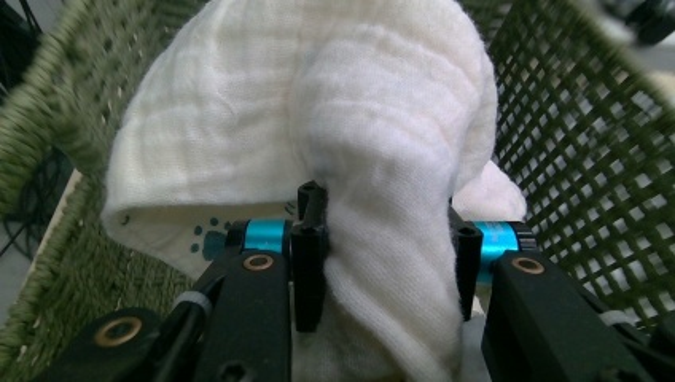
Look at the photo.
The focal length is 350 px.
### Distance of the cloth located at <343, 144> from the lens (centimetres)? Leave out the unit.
8.5

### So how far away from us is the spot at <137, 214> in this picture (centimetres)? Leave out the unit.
11.7

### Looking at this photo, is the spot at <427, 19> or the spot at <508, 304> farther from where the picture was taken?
spot at <427, 19>

